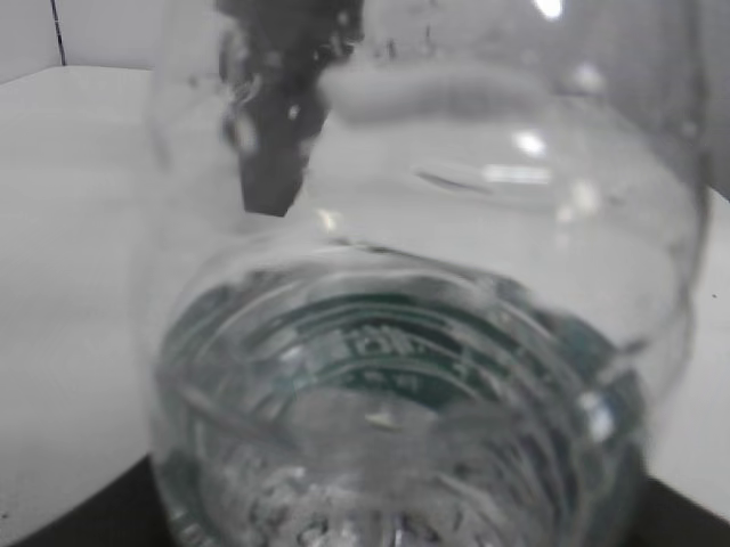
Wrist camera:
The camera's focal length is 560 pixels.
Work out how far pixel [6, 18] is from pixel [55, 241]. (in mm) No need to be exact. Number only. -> 355
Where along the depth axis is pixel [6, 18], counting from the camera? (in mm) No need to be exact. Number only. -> 523
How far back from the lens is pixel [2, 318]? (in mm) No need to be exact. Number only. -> 237
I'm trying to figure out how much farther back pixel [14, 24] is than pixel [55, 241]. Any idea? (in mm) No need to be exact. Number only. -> 238
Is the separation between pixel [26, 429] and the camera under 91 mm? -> Nope
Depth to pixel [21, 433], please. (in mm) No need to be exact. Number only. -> 181
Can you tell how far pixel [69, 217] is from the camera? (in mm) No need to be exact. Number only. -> 320
